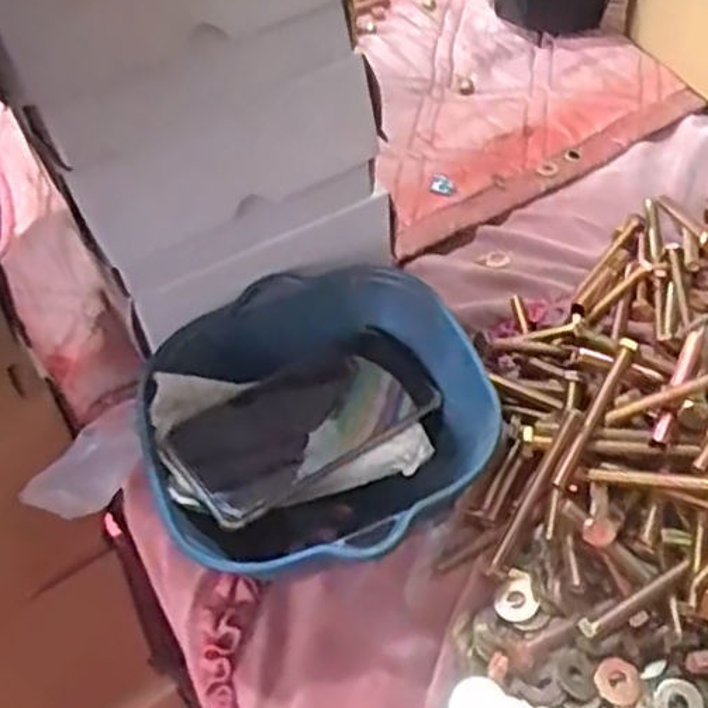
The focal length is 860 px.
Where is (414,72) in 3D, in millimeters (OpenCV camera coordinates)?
(59, -273, 815)

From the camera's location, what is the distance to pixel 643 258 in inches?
25.46

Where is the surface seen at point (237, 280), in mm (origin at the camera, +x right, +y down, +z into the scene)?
(-70, -46, 539)

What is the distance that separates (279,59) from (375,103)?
0.237 feet

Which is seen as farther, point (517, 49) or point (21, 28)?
point (517, 49)

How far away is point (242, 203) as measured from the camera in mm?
507

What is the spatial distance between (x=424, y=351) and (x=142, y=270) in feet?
0.569

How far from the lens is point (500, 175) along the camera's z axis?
719mm

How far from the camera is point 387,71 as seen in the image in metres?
0.814

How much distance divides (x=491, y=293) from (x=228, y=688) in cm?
30.4

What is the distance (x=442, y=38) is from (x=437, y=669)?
2.088ft

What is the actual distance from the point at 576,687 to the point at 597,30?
661 mm

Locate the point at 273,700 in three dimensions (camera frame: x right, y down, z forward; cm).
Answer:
(-3.9, 17.8, 47.5)

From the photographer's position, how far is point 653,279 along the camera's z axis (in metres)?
0.616

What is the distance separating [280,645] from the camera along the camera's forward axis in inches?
19.24

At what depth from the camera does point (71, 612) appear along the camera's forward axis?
0.644m

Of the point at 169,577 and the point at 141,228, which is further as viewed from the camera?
the point at 169,577

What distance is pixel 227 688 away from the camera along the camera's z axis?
19.16 inches

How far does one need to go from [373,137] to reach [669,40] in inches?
16.89

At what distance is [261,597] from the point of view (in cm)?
50.9

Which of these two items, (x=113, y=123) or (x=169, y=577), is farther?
(x=169, y=577)

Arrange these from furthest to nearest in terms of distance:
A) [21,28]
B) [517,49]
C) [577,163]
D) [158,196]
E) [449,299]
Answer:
[517,49] > [577,163] > [449,299] > [158,196] > [21,28]

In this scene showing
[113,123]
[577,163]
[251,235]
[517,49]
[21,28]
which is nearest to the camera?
[21,28]
